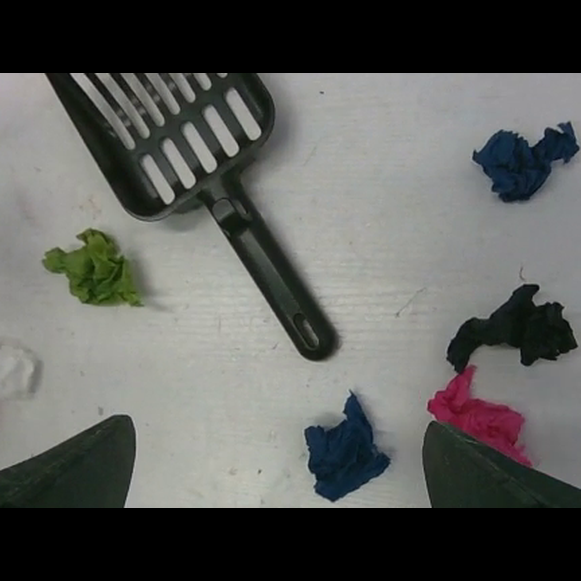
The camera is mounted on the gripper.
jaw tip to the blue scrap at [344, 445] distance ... 13.4 centimetres
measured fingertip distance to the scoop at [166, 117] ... 24.0 centimetres
